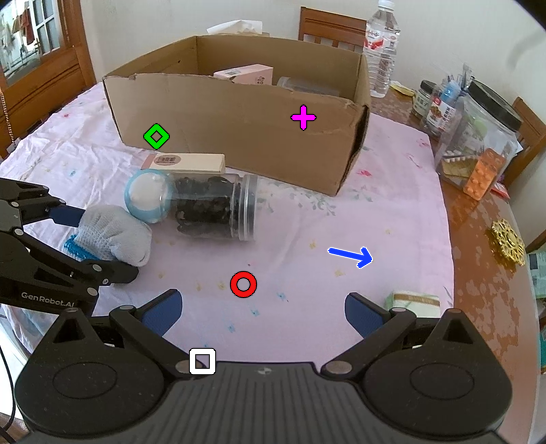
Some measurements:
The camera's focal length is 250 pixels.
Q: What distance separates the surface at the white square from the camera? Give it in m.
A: Approximately 0.157 meters.
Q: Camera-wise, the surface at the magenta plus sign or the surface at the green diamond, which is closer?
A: The surface at the magenta plus sign, I think.
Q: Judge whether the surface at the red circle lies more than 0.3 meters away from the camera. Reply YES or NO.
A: NO
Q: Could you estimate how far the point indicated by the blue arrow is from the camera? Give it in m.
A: The camera is 0.211 meters from the point indicated by the blue arrow.
